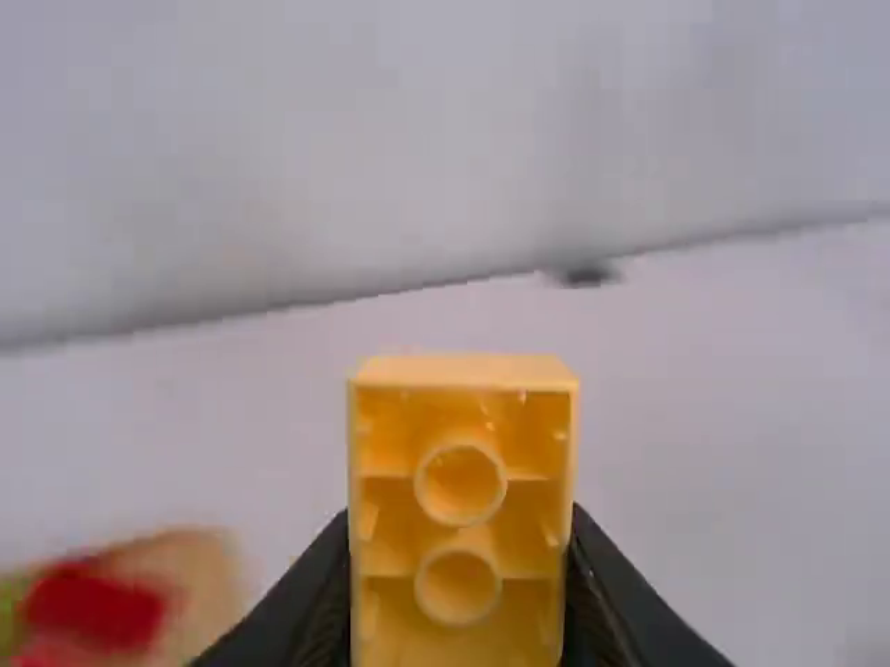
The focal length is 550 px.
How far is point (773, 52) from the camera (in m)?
0.47
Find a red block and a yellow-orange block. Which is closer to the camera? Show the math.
Red block: at (116, 614), depth ≈ 27.1 cm
Yellow-orange block: at (462, 438), depth ≈ 7.4 cm
Depths: 7.4 < 27.1
Answer: yellow-orange block
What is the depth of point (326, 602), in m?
0.07
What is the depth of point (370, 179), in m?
0.42
